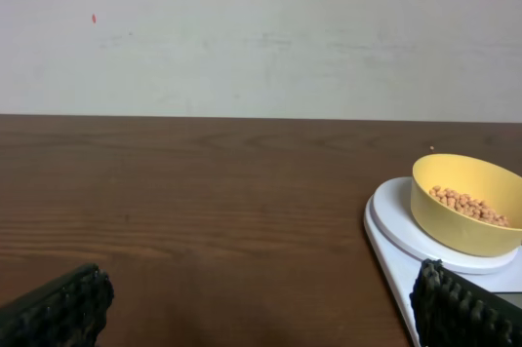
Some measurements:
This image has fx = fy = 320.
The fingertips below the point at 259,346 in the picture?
no

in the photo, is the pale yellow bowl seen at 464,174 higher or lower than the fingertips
higher

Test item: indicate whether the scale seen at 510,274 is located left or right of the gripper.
right

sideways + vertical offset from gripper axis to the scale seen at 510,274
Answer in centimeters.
right 22.4 cm, down 13.7 cm

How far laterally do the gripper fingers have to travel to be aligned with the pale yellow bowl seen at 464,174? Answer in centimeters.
right 22.0 cm

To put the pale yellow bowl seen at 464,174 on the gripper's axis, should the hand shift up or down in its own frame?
down

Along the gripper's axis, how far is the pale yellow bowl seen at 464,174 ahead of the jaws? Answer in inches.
9.4 in

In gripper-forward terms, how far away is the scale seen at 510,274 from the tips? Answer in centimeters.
14.5 cm

